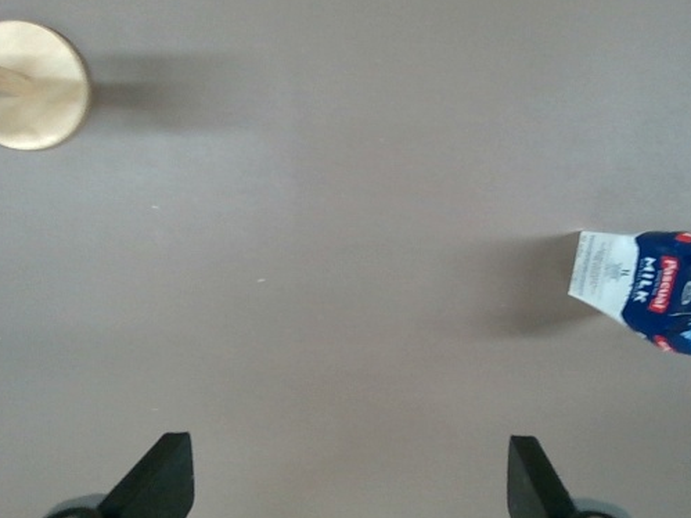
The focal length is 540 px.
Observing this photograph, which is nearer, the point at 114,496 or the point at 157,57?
the point at 114,496

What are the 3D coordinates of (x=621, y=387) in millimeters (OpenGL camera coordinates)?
(307, -143, -574)

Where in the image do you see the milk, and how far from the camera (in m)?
[663, 290], 0.406 m

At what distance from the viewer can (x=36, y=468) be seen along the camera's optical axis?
2.020ft

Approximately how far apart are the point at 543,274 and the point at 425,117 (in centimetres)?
20.9

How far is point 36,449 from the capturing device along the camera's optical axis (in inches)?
24.13

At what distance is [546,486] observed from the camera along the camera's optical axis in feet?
0.387

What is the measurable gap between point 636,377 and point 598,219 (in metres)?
0.183

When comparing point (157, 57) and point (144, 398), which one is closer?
point (157, 57)

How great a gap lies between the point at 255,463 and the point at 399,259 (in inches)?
10.98

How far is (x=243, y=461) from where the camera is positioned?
60.4cm

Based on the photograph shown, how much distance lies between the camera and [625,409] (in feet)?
1.893

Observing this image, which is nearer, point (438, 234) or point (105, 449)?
point (438, 234)

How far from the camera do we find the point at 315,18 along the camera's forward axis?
544 millimetres

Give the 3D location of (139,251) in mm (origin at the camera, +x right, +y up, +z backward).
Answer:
(-216, 8, -581)

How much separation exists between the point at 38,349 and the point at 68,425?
9.0cm

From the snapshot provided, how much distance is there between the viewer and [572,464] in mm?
587

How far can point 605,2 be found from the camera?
52.8 cm
